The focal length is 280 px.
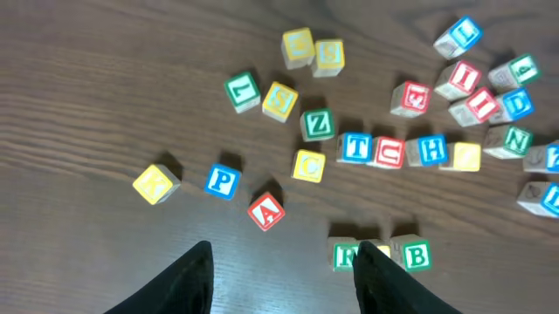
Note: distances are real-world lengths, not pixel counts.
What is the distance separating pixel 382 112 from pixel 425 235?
15.6 cm

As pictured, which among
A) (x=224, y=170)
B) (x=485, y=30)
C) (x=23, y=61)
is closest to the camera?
(x=224, y=170)

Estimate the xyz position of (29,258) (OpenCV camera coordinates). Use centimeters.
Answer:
(-27.5, 11.1, 30.6)

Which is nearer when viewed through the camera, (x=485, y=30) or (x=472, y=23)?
(x=472, y=23)

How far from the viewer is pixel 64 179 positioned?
313 mm

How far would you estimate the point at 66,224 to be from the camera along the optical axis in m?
0.310

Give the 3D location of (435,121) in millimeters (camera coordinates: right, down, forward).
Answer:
(187, -43, 343)

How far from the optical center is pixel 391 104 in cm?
33.7

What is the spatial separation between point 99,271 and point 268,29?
13.24 inches

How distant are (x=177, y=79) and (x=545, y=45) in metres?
0.460

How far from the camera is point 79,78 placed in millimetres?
320

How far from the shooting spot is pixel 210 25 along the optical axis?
332mm

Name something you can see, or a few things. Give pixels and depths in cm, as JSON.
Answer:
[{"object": "yellow-faced cube", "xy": [156, 184], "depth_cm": 28.9}]

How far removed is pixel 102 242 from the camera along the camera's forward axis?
31.2 cm

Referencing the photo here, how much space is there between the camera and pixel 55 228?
1.015 ft

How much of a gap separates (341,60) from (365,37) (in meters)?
0.066

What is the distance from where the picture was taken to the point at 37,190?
1.018ft
